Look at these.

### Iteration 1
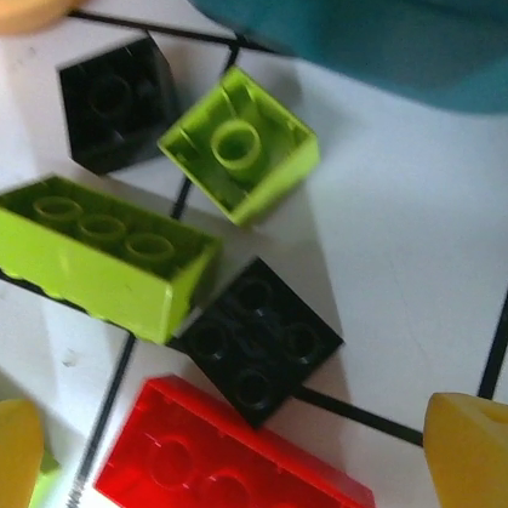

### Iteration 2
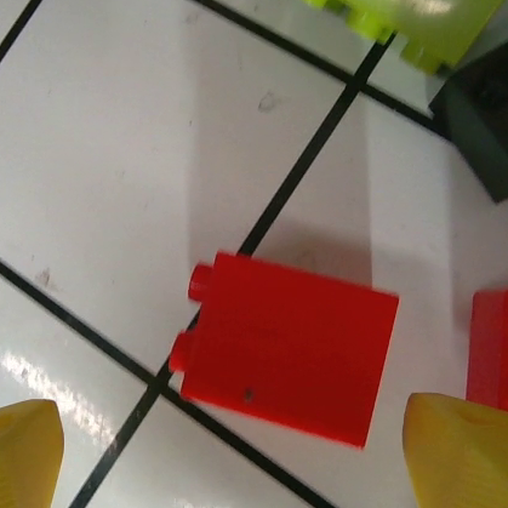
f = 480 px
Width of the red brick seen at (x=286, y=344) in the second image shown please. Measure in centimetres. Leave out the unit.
4.2
